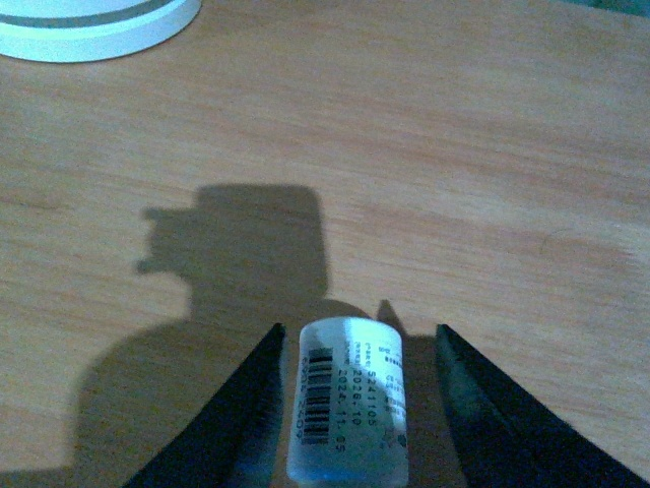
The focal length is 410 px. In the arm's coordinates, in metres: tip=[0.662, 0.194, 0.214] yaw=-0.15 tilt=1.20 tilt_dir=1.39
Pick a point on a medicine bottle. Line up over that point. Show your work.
Medicine bottle: at (347, 408)
Going straight down, the gripper lands at: (357, 339)
Error right in the picture ≈ -0.003 m
Error up in the picture ≈ -0.017 m
Picture right, in the arm's axes = (cos(yaw), sin(yaw)) = (cos(-0.15), sin(-0.15)) = (0.989, -0.149)
Picture up, in the arm's axes = (-sin(yaw), cos(yaw)) = (0.149, 0.989)
Move = error right × picture right + error up × picture up = -0.003 × (0.989, -0.149) + (-0.017) × (0.149, 0.989) = (-0.005, -0.016) m
Target = tip + move = (0.662, 0.194) + (-0.005, -0.016) = (0.657, 0.178) m
Length of the move = √((-0.005)² + (-0.016)²) = 0.017 m
Lined up before moving (within 0.02 m)? 0.017 < 0.02, so yes
